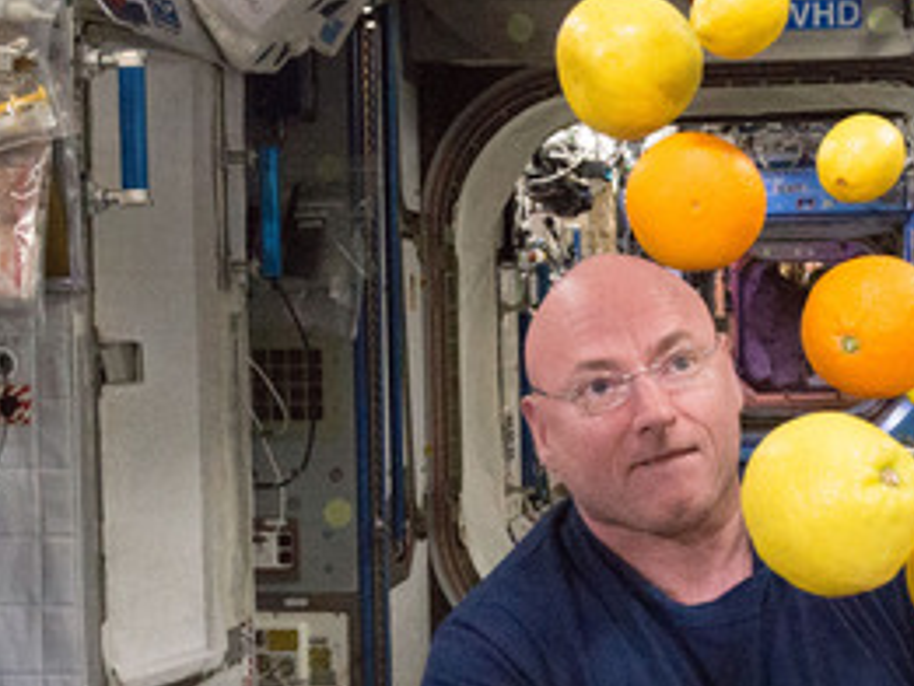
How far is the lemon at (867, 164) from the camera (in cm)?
162.4
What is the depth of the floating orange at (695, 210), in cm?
150.8
